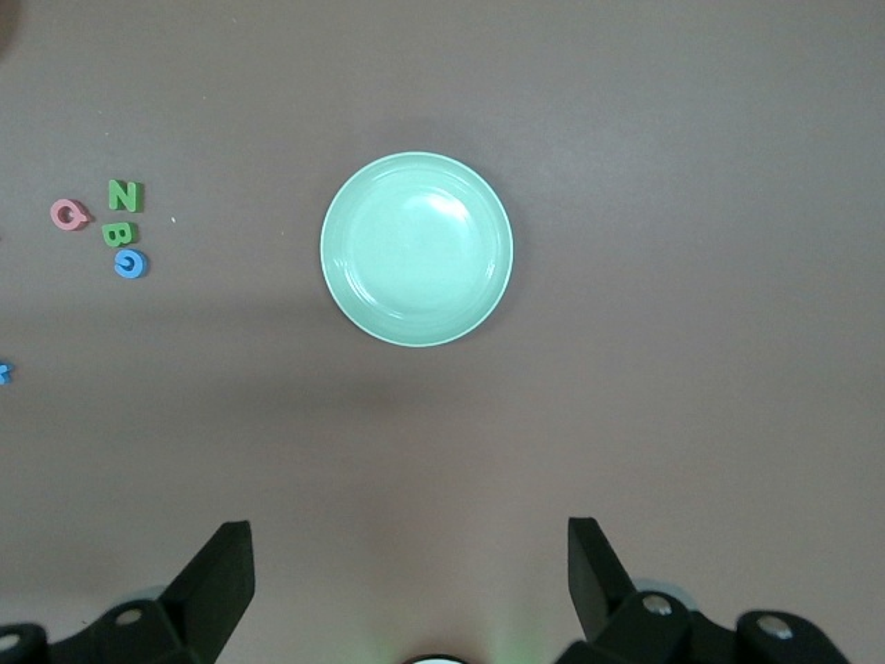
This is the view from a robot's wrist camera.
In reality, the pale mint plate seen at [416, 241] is 20cm wide.
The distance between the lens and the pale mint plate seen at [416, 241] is 57cm.
